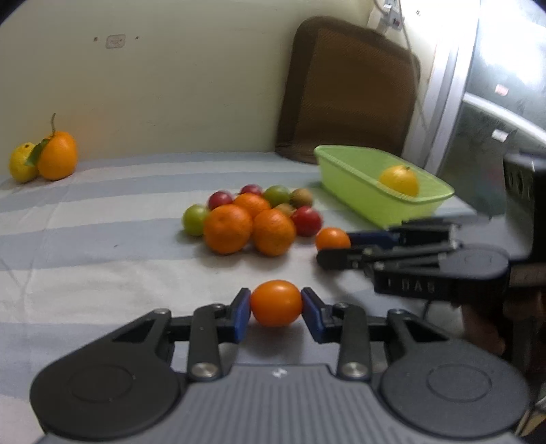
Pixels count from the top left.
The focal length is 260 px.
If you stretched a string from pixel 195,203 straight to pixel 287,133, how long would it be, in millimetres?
They're about 291 millimetres apart.
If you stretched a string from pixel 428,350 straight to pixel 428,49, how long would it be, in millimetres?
They're about 763 millimetres apart.
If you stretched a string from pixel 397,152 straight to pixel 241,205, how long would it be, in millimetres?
They're about 579 millimetres apart.
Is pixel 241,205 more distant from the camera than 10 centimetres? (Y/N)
Y
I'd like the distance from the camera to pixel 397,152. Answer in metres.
It's about 0.630 metres away.
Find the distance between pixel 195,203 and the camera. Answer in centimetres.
I'd say 27.4 centimetres.
